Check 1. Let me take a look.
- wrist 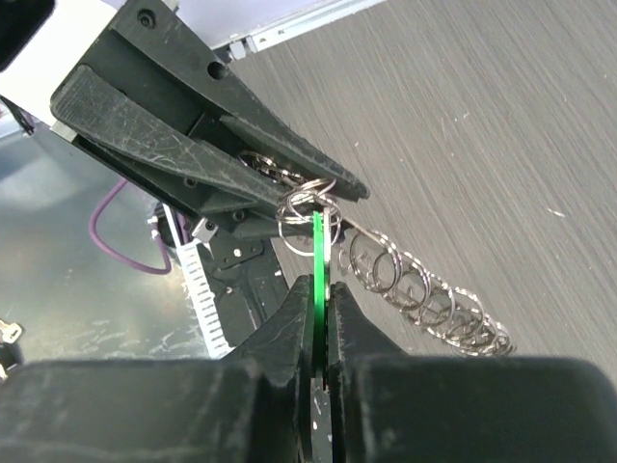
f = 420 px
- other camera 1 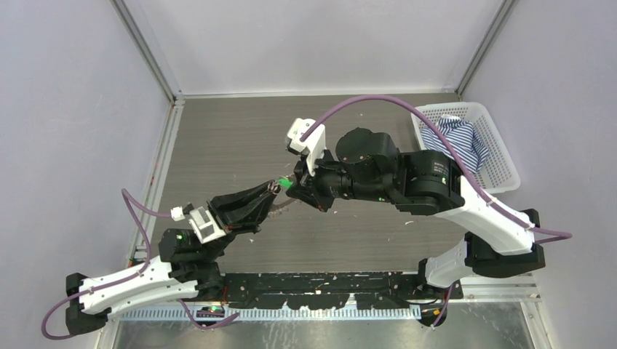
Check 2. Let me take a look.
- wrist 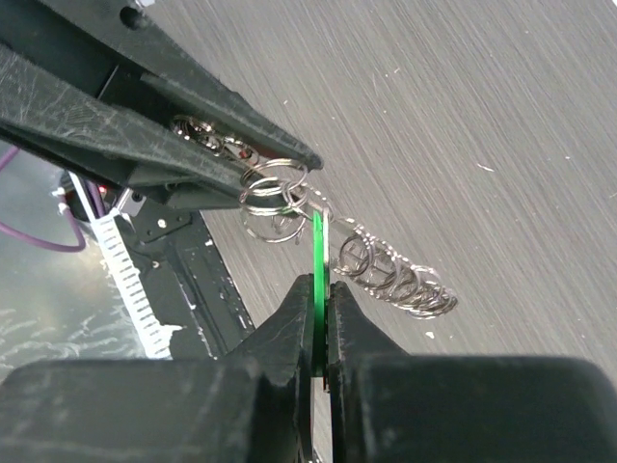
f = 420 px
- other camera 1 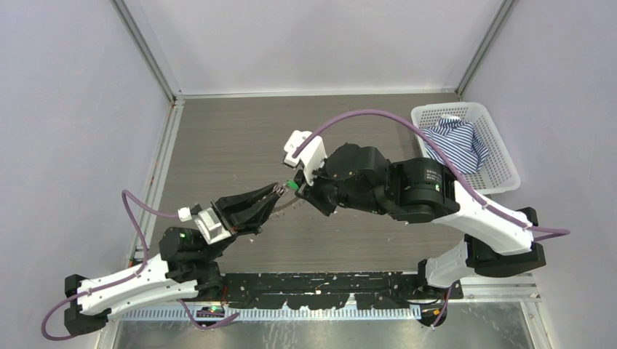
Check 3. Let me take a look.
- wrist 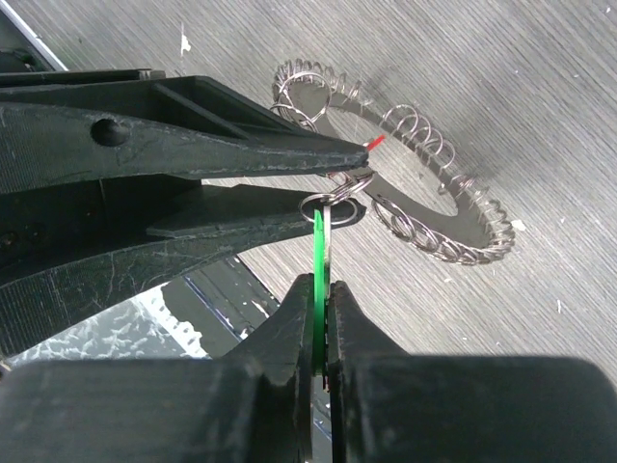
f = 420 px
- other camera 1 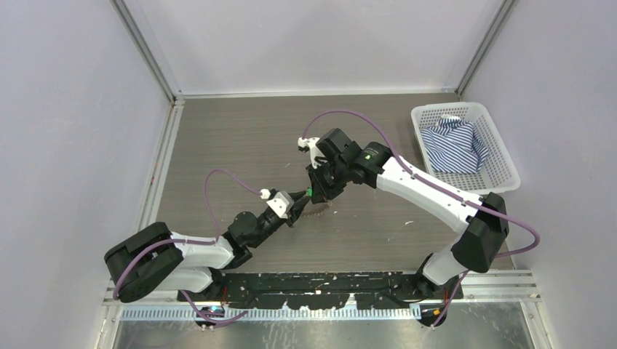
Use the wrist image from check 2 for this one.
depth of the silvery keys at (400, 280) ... 14.8 centimetres
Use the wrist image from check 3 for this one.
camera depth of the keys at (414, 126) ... 27.8 centimetres
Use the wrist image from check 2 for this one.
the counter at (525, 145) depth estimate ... 57.3 centimetres
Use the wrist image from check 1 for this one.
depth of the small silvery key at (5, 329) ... 60.0 centimetres
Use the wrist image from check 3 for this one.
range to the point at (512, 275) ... 28.3 centimetres
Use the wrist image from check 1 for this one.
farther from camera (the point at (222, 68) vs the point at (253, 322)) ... the point at (253, 322)
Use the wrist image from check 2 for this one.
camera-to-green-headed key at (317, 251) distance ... 11.2 centimetres
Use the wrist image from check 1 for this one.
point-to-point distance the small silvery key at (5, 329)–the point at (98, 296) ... 13.8 centimetres
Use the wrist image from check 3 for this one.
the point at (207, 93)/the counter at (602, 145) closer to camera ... the point at (207, 93)
